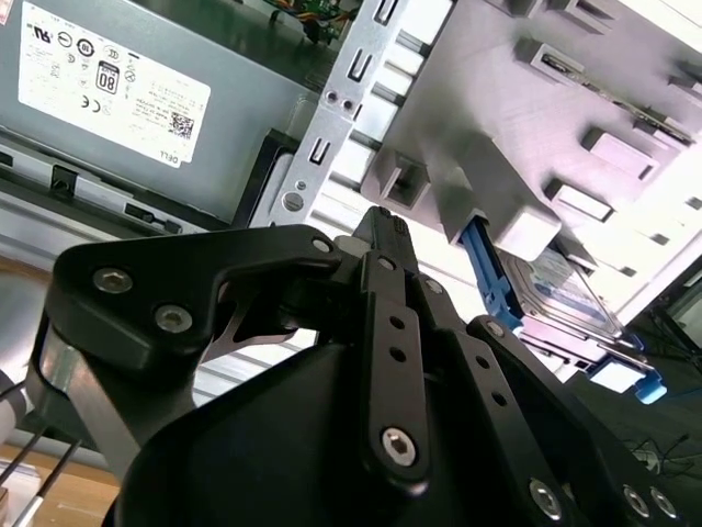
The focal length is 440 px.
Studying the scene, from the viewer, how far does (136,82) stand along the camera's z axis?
0.185 meters

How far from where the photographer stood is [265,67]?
0.181 metres

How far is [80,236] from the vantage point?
0.413 metres

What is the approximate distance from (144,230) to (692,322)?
60.89 inches

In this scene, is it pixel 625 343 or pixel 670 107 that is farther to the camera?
pixel 670 107

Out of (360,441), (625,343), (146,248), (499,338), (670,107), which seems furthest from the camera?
(670,107)

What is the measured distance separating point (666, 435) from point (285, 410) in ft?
7.241

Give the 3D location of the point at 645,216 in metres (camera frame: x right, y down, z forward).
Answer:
(0.263, -0.039, 0.382)

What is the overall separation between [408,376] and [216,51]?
159 mm

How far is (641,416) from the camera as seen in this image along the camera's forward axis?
1668 mm

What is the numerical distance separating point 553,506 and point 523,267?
0.253 m

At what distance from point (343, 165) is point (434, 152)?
0.249 ft

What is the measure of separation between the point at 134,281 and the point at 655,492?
4.13 inches

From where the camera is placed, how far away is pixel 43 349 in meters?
0.079

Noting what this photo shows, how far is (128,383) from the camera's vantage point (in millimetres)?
72

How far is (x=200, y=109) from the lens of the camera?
0.622 ft

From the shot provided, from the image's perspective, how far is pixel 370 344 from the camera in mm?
84

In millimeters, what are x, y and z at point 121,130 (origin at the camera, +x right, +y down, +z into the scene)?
(-104, -60, 196)

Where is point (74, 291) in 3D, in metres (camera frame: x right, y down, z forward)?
(-0.045, 0.005, 0.070)

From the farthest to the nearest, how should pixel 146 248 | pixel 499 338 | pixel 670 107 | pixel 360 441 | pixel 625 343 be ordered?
pixel 670 107
pixel 625 343
pixel 499 338
pixel 146 248
pixel 360 441

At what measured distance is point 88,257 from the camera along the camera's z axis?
7.7cm

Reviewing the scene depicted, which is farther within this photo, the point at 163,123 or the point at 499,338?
the point at 163,123

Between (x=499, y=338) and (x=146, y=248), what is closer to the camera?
(x=146, y=248)
